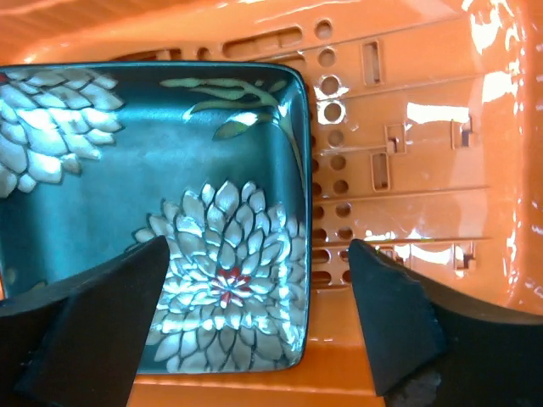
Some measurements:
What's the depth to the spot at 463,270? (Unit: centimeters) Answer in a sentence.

I'd estimate 21.0 centimetres.

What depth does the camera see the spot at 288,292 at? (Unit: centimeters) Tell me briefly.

About 21.5 centimetres.

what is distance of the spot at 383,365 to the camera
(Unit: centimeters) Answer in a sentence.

The spot at 383,365 sits about 10.2 centimetres away.

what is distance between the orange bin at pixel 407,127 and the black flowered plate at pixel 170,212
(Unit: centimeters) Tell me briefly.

About 15.4 centimetres apart.

